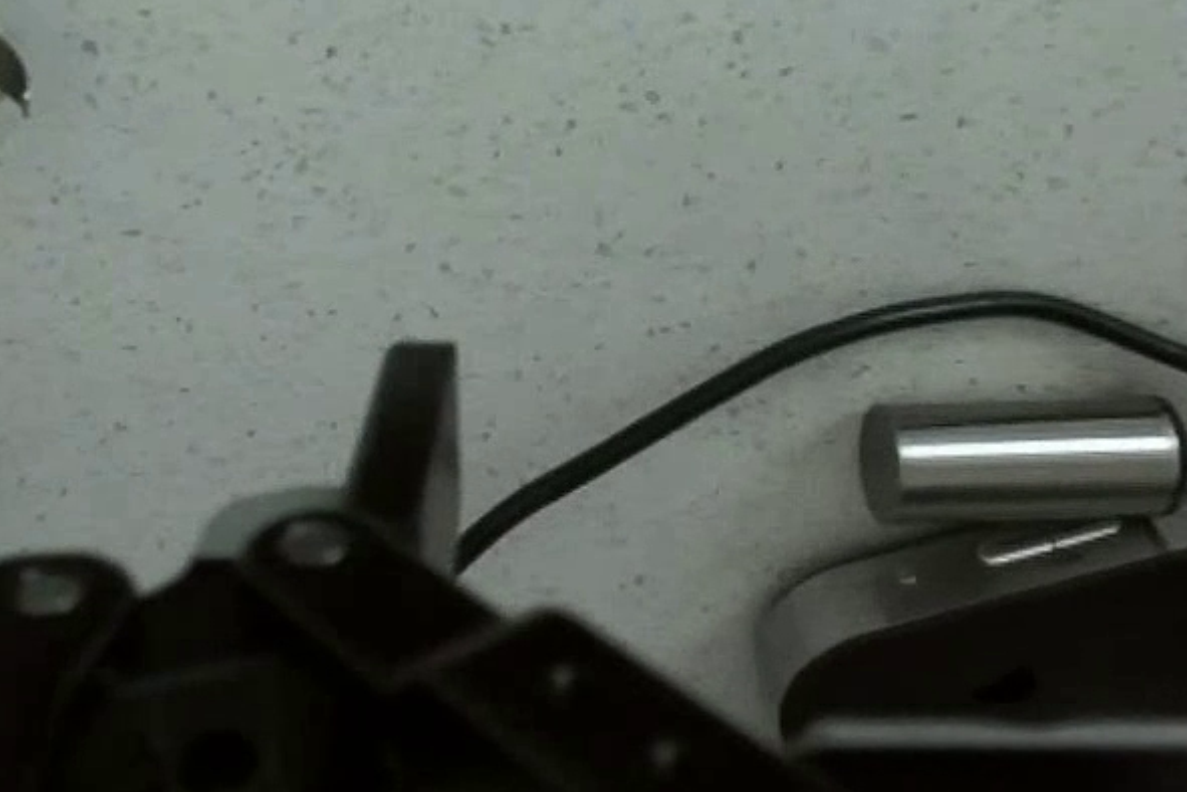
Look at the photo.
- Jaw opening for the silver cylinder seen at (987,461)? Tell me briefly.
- That'd be about 0.03 m.
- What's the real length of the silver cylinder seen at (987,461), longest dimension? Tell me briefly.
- It comes to about 0.09 m.
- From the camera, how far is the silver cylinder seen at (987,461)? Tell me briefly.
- Looks like 0.39 m.
